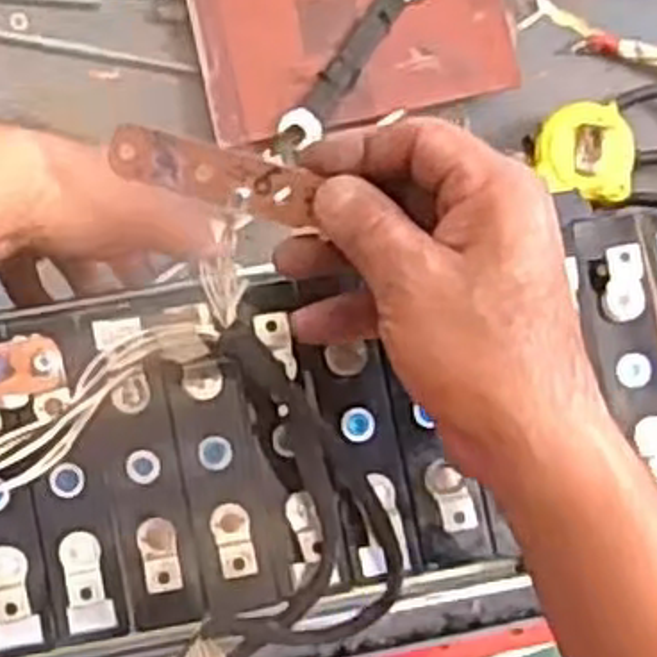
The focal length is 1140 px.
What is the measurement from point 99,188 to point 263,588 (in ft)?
0.58

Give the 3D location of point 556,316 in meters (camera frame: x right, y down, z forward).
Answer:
(0.072, -0.003, 0.378)

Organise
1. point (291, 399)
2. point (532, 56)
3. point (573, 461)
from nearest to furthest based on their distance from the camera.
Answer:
point (573, 461)
point (291, 399)
point (532, 56)

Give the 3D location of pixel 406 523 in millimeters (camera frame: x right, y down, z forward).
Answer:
(33, 83, 479)

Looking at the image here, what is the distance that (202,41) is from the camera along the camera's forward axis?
31.78 inches

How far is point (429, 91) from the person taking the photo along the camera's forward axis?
0.81 m

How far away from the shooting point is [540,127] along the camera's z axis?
80.8 centimetres

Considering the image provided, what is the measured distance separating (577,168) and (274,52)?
0.22 m

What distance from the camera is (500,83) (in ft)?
2.67

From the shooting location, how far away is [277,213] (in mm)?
447

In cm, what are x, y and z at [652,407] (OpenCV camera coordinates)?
(13.8, 3.6, 50.4)

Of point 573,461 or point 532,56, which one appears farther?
point 532,56

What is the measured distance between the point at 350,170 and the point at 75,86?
0.42 m

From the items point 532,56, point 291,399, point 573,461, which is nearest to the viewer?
point 573,461

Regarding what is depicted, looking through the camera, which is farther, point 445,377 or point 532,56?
point 532,56

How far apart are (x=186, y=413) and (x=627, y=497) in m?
0.19

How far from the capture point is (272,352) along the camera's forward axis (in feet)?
1.55

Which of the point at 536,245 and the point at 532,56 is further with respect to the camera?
the point at 532,56

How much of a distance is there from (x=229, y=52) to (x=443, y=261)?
1.510 ft

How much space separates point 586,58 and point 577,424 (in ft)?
1.79

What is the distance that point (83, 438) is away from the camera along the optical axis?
45.8 centimetres

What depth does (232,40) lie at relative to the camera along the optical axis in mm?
808

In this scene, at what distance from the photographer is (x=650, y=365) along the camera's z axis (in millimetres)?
507
